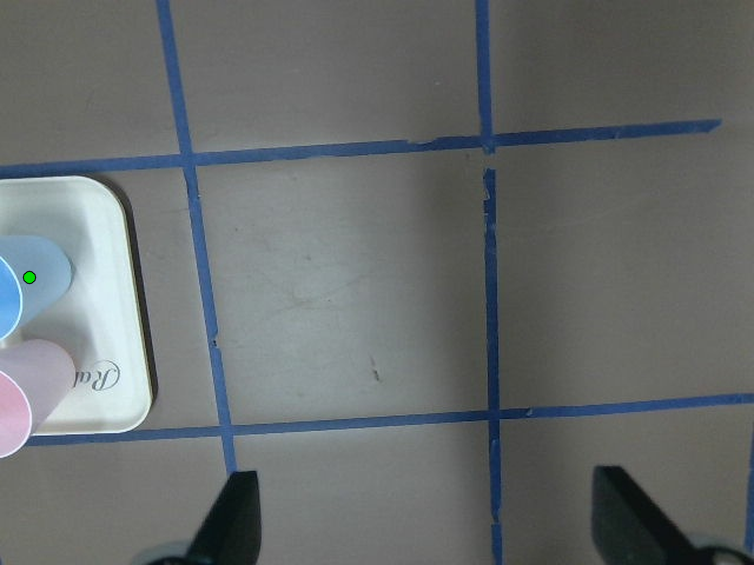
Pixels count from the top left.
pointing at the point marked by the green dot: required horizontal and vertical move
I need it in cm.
26.3 centimetres to the left, then 3.7 centimetres up.
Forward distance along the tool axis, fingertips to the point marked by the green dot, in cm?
Around 23.1 centimetres.
